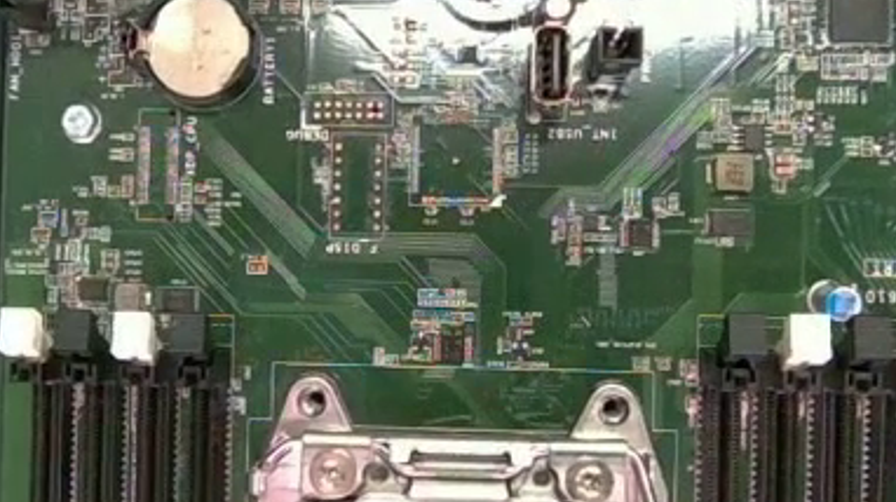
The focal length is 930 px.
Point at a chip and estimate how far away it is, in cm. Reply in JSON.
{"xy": [859, 5], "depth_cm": 17.0}
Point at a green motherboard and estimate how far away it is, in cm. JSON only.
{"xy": [470, 163], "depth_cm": 17.4}
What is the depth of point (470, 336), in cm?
17.3
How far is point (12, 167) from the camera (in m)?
0.18
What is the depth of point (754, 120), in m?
0.17
